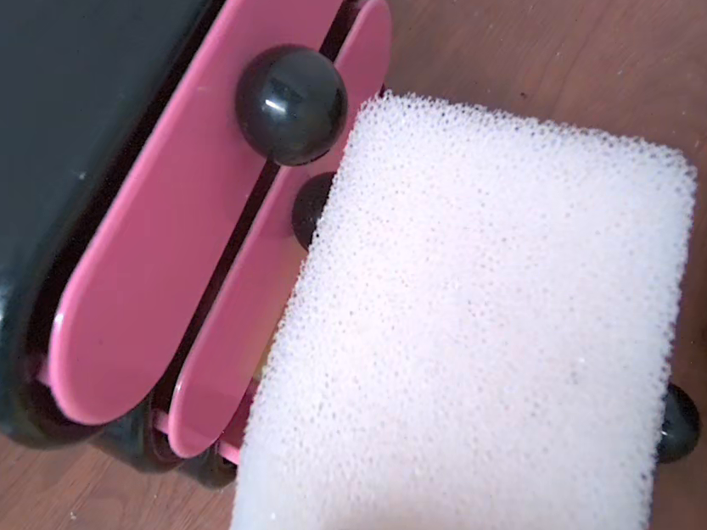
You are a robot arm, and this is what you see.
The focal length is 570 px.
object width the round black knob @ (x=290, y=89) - 0.029 m
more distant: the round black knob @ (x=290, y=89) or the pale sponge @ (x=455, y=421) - the round black knob
